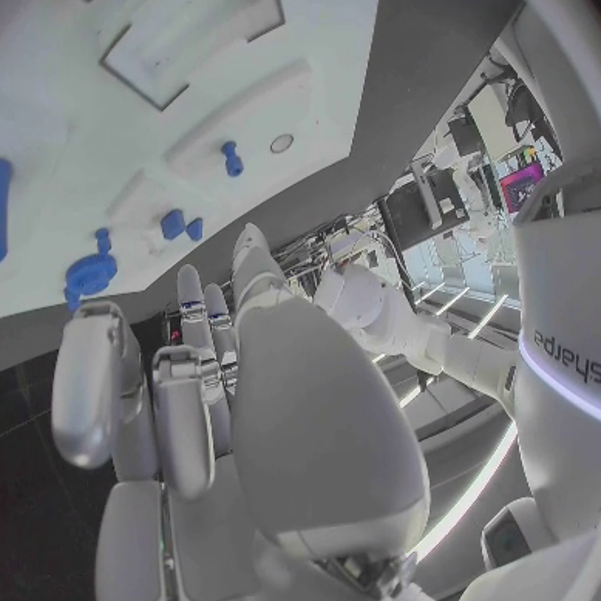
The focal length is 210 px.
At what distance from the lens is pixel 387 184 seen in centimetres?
48.6

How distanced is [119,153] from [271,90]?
10.4cm

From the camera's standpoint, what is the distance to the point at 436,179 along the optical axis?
3.957 ft

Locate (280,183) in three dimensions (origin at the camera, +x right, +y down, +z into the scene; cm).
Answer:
(-2.4, -12.1, 25.3)

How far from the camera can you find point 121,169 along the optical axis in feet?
0.32

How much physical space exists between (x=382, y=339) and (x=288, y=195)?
0.24 m

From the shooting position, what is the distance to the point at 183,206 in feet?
0.58

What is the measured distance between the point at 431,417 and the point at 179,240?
4.11 m

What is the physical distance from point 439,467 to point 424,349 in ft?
10.52

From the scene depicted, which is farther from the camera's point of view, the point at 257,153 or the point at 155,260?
the point at 155,260

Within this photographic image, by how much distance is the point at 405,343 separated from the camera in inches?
15.17

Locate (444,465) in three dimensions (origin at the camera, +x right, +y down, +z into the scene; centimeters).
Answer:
(221.8, 188.8, 232.6)

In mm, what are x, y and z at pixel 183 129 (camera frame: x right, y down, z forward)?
(-73, -93, 107)

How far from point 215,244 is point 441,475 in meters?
3.58

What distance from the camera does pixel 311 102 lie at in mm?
145

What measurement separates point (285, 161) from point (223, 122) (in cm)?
9.8

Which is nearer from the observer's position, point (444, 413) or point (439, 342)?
point (439, 342)

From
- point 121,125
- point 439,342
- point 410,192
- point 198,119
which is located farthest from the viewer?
point 410,192

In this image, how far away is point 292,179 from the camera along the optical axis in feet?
0.86

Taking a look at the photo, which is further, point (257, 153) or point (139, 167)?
point (257, 153)

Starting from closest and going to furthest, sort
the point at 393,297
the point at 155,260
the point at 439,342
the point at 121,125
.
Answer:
the point at 121,125
the point at 155,260
the point at 393,297
the point at 439,342

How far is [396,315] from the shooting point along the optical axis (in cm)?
35.2

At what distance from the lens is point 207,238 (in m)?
0.30
